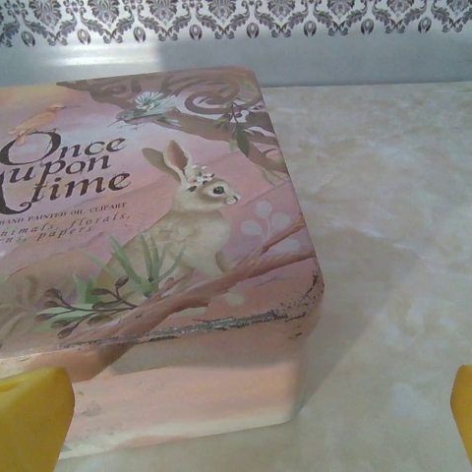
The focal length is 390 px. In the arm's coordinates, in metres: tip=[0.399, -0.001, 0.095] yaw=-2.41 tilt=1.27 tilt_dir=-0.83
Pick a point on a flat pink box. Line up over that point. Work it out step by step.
Flat pink box: at (144, 227)
Going straight down, the gripper lands: below the picture
Error right in the picture ≈ -0.040 m
Error up in the picture ≈ 0.056 m
Picture right, in the arm's axes = (cos(yaw), sin(yaw)) = (cos(-2.41), sin(-2.41)) = (-0.744, -0.668)
Picture up, in the arm's axes = (-sin(yaw), cos(yaw)) = (0.668, -0.744)
Move = error right × picture right + error up × picture up = -0.040 × (-0.744, -0.668) + 0.056 × (0.668, -0.744) = (0.067, -0.015) m
Goal = tip + move = (0.399, -0.001) + (0.067, -0.015) = (0.466, -0.016) m
Length of the move = √(0.067² + (-0.015)²) = 0.069 m
Already lined up (within 0.02 m)? 0.069 ≥ 0.02, so no
